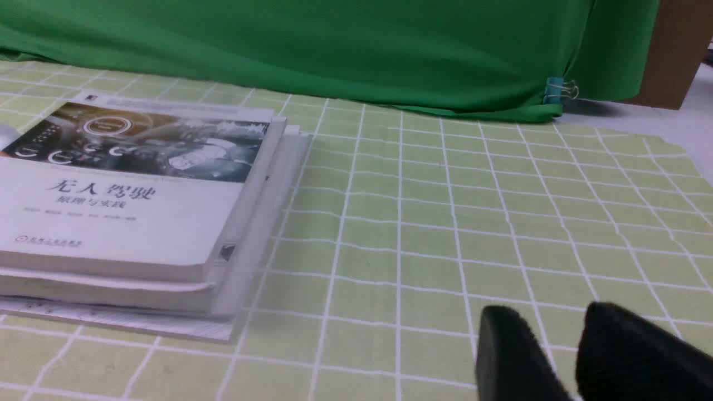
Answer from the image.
Q: For this image, is the camera closer to pixel (78,107) or not, when compared with pixel (571,253)?
A: Nope.
Q: Depth estimate for pixel (101,17), please. Answer in centimetres.
A: Roughly 62.8 cm from the viewpoint.
Q: Which of these two is further from the camera: pixel (669,40), pixel (493,287)?
A: Pixel (669,40).
Q: the depth at pixel (662,135) in centimetres?
A: About 61.1 cm from the camera.
Q: What distance separates pixel (150,228) from the camera in centimetres?
A: It's roughly 33.4 cm from the lens.
Q: For the log: distance between pixel (78,107) and pixel (571,253) in centimetres?
A: 44.7 cm or so.
